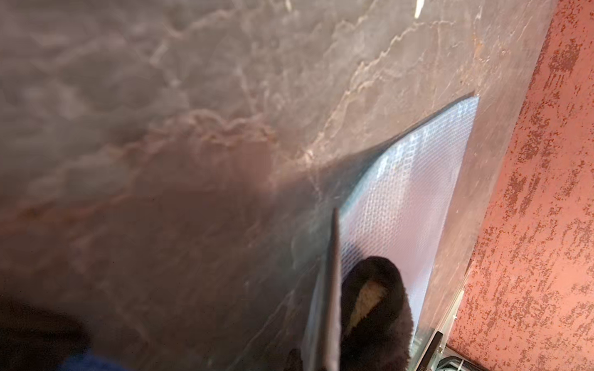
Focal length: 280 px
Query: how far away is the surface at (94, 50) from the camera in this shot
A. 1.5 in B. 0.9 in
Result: A. 1.5 in
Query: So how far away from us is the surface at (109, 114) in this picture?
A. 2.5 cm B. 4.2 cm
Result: B. 4.2 cm
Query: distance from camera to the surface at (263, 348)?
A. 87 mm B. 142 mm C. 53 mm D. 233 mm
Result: A. 87 mm
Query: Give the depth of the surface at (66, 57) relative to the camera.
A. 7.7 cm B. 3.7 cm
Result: B. 3.7 cm
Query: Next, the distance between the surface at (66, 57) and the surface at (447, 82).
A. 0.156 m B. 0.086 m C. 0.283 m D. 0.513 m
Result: A. 0.156 m
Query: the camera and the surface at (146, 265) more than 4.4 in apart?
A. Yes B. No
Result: B. No
